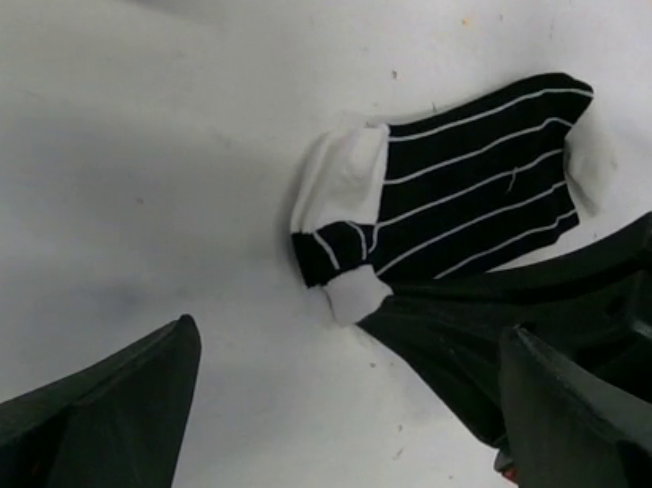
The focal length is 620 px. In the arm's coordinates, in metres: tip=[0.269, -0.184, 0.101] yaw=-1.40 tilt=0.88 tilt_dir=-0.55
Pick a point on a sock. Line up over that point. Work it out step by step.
Sock: at (446, 195)
Spot straight below the gripper: (191, 258)
Offset right in the image ≈ 0.113 m
Offset up in the image ≈ 0.014 m
Image right, in the arm's axes = (cos(yaw), sin(yaw)) = (cos(-1.40), sin(-1.40)) = (0.170, -0.985)
Image up, in the arm's axes = (-sin(yaw), cos(yaw)) = (0.985, 0.170)
Move = offset right * image right + offset up * image up = 0.113 * (0.170, -0.985) + 0.014 * (0.985, 0.170) = (0.033, -0.109) m
Target = tip + move = (0.269, -0.184) + (0.033, -0.109) = (0.302, -0.293) m
Distance to move = sqrt(0.033^2 + (-0.109)^2) = 0.114 m
Lined up before moving (within 0.02 m)? 0.114 >= 0.02, so no
